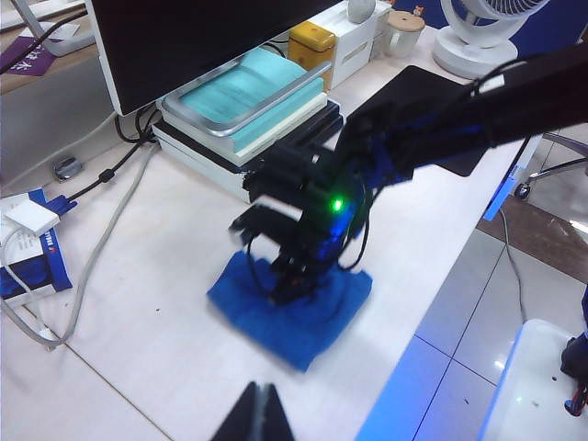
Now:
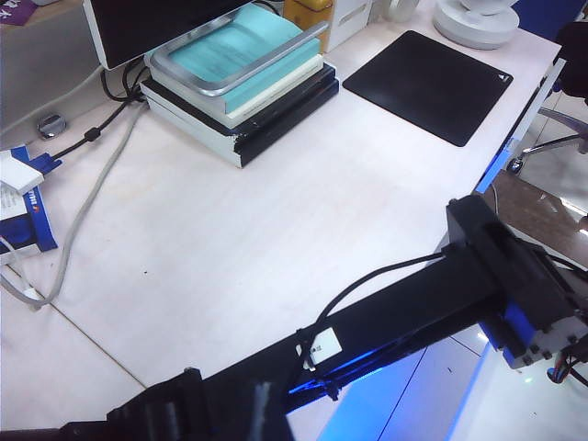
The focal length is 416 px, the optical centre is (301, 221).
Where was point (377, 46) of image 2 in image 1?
[379, 82]
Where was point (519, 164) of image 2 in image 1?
[527, 189]
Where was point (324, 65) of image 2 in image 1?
[329, 102]
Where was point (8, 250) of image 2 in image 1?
[25, 291]
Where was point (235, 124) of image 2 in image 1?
[244, 162]
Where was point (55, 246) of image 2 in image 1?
[70, 286]
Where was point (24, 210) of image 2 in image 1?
[40, 252]
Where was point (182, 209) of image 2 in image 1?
[193, 246]
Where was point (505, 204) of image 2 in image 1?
[515, 229]
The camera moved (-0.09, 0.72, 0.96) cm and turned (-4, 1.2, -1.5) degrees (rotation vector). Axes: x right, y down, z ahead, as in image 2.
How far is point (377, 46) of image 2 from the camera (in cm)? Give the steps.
Match in image 1: (379, 82)
Lens distortion: small
Without the rotation = (379, 82) rotated by (4, -1.2, 1.5) degrees = (376, 52)
Disparity in y = 52 - 46 = 6 px, too small to triangulate
Depth by eye ≈ 95.5 cm
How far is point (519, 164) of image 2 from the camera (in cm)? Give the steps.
Match in image 1: (527, 189)
Lens distortion: small
Without the rotation = (527, 189) rotated by (4, -1.2, 1.5) degrees = (519, 166)
Disparity in y = 166 - 164 = 2 px, too small to triangulate
Depth by eye ≈ 188.4 cm
